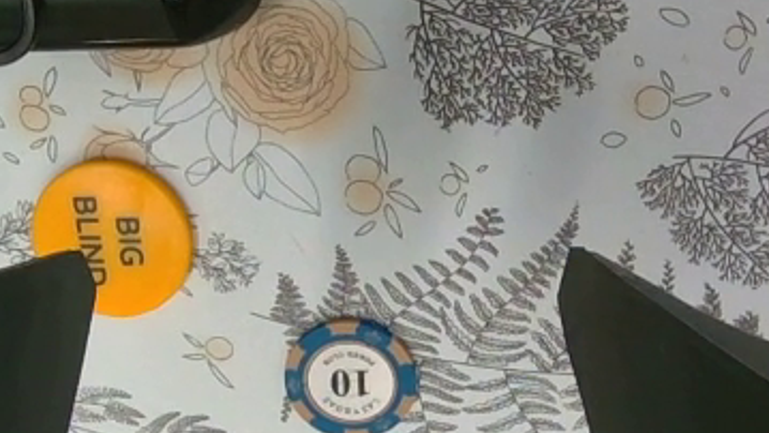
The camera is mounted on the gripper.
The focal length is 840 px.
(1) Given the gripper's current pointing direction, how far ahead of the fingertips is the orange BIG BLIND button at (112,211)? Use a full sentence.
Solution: To be level with the orange BIG BLIND button at (112,211), the gripper must still advance 6.6 cm.
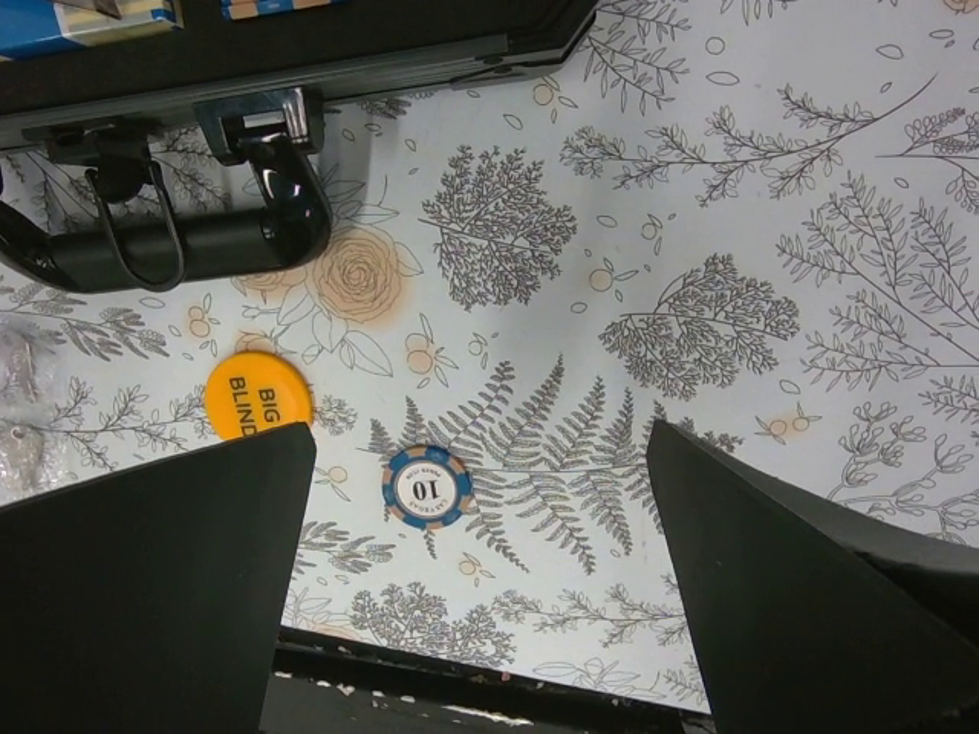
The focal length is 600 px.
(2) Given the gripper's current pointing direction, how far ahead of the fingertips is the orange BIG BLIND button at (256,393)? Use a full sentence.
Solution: To be level with the orange BIG BLIND button at (256,393), the gripper must still advance 7.7 cm.
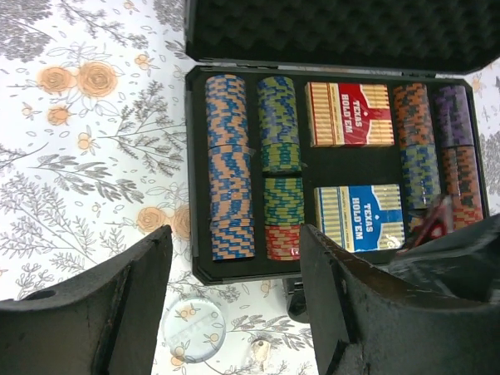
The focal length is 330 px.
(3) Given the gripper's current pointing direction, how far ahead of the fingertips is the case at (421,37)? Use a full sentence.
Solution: To be level with the case at (421,37), the gripper must still advance 25.5 cm.
